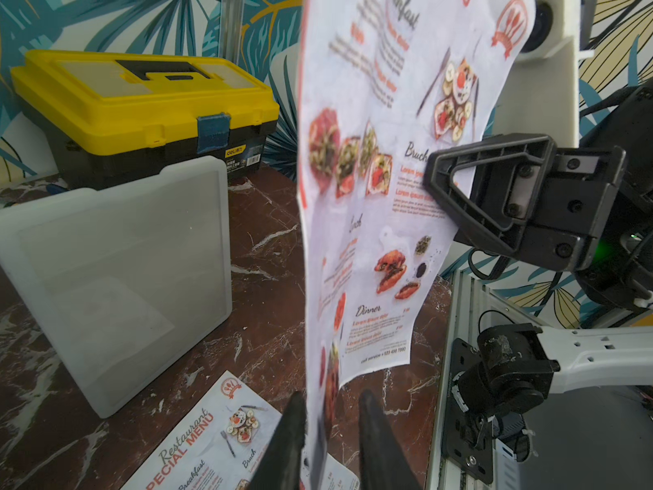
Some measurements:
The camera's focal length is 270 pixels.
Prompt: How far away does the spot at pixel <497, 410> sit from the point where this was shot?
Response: 0.371 meters.

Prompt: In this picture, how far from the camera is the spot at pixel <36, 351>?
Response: 0.302 meters.

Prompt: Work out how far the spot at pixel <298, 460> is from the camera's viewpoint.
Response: 0.072 meters.

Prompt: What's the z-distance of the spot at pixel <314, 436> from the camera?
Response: 0.081 meters.

